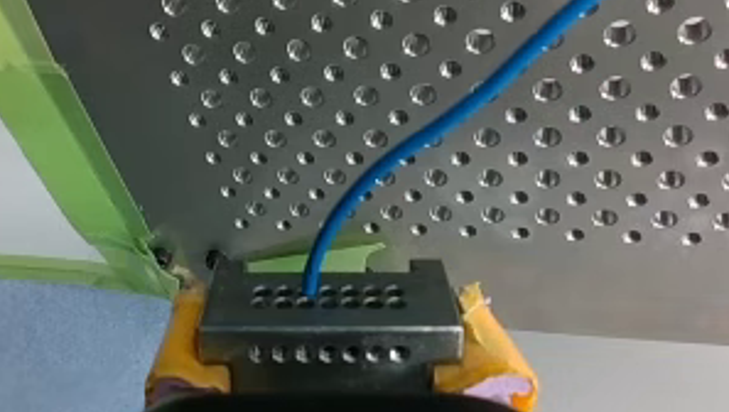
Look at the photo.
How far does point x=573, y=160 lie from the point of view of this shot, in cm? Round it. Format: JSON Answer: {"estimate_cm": 27}
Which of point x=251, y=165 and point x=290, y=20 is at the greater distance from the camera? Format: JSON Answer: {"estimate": "point x=251, y=165"}
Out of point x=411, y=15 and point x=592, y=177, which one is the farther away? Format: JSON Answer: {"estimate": "point x=592, y=177"}
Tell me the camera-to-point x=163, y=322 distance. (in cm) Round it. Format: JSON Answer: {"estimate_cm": 43}
